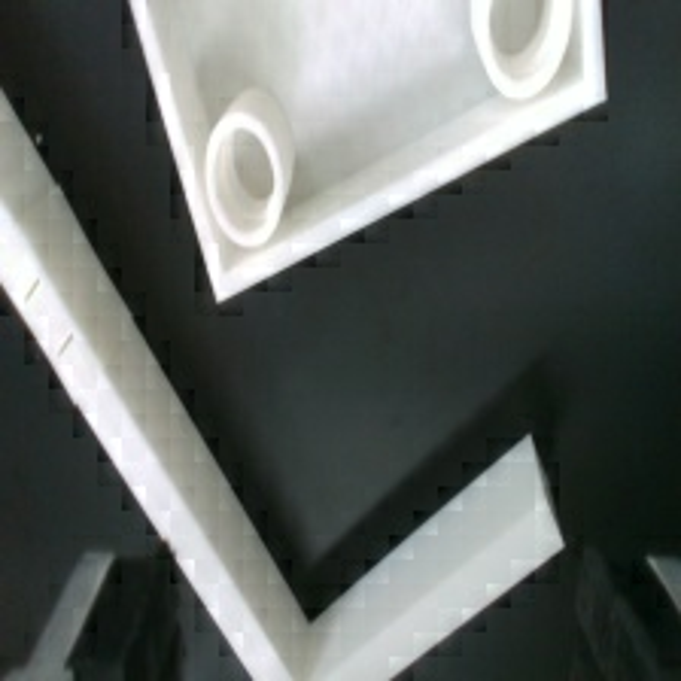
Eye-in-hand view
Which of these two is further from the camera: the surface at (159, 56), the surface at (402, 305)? The surface at (402, 305)
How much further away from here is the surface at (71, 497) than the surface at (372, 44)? 0.085 m
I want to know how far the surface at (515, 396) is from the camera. 0.248 m
